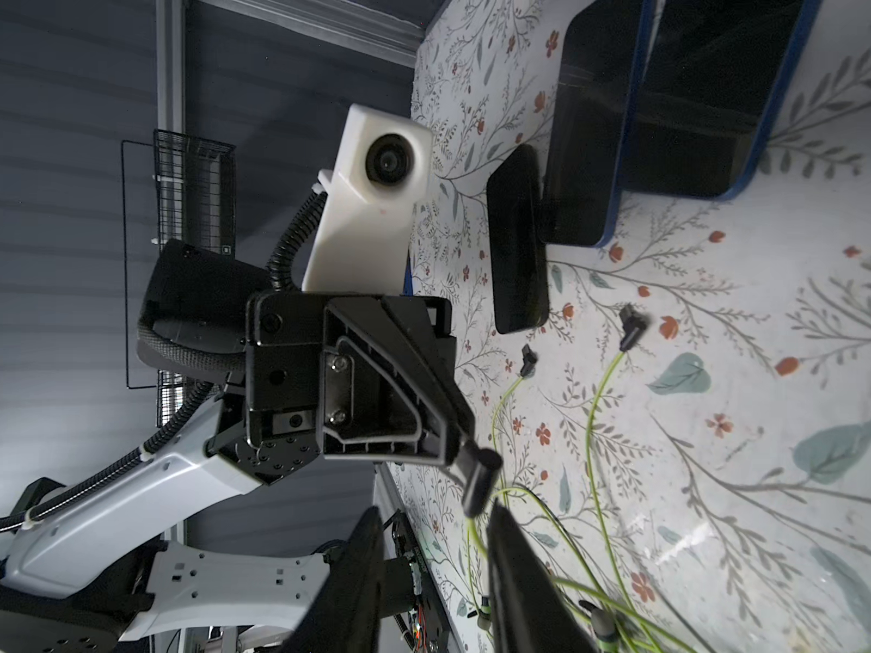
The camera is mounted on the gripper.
Please report the distance between the fingertips and the phones. No need to be exact.
25 cm.
pointing line of jaws within 3 cm of the black plug
Yes.
